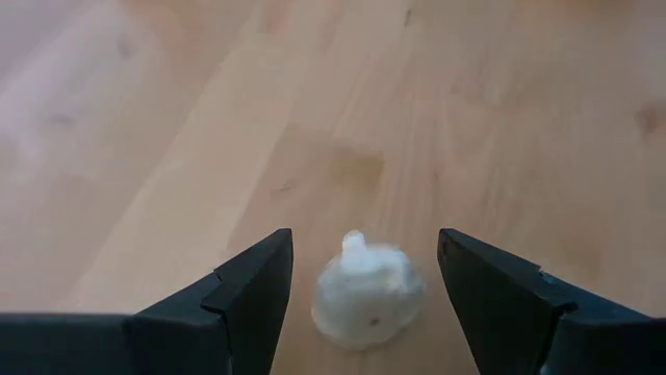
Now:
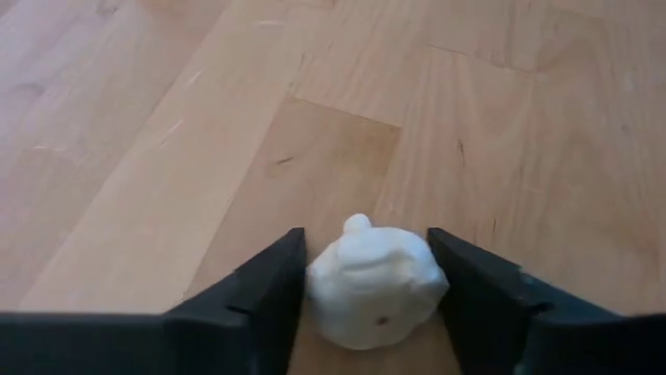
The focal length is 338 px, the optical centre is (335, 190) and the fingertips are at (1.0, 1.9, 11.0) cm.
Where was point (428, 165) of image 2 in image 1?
[408, 191]
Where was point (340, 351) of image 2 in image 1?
[337, 347]
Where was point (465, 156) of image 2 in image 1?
[440, 182]
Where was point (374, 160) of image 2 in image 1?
[362, 187]
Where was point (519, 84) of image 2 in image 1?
[489, 119]
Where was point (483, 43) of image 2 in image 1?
[459, 82]
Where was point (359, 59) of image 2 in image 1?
[350, 95]
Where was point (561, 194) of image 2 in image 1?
[520, 218]
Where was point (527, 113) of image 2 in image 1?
[494, 144]
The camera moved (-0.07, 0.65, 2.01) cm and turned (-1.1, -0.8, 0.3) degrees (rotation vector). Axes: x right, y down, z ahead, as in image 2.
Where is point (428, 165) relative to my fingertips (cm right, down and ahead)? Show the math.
In image 1: (408, 191)
Lens distortion: small
With the camera's turn undone = (408, 191) rotated by (1.1, 0.8, -0.3) degrees = (413, 184)
Disparity in y = 184 - 165 = 19 px
Pixels from centre = 184 - 190 = -6 px
Depth = (focal length * move down - pixels from centre * move ahead) / disparity = (338 * 0.65 - (-6) * 2.01) / 19 = (219.7 - (-12.06)) / 19 = 231.76 / 19 = 12.2 cm
Right of the camera = (x - centre x) * depth / focal length = (428 - 335) * 12.2 / 338 = 3.4 cm
Down from the camera = (y - centre y) * depth / focal length = (165 - 190) * 12.2 / 338 = -0.9 cm
From the fingertips = (right, down, depth) - fingertips = (3.4, -0.9, 12.2) - (1.0, 1.9, 11.0) = (2.4, -2.8, 1.2) cm
Between the fingers? no
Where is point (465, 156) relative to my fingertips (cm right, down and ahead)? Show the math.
In image 1: (440, 182)
Lens distortion: small
With the camera's turn undone = (440, 182) rotated by (1.1, 0.8, -0.3) degrees = (445, 175)
Disparity in x = 445 - 465 = -20 px
Pixels from centre = 445 - 335 = 110 px
Depth = (focal length * move right - pixels from centre * move ahead) / disparity = (338 * (-0.07) - 110 * 2.01) / (-20) = (-23.66 - 221.1) / (-20) = -244.76 / (-20) = 12.2 cm
Right of the camera = (x - centre x) * depth / focal length = (465 - 335) * 12.2 / 338 = 4.7 cm
Down from the camera = (y - centre y) * depth / focal length = (156 - 190) * 12.2 / 338 = -1.2 cm
From the fingertips = (right, down, depth) - fingertips = (4.7, -1.2, 12.2) - (1.0, 1.9, 11.0) = (3.7, -3.1, 1.2) cm
Between the fingers? no
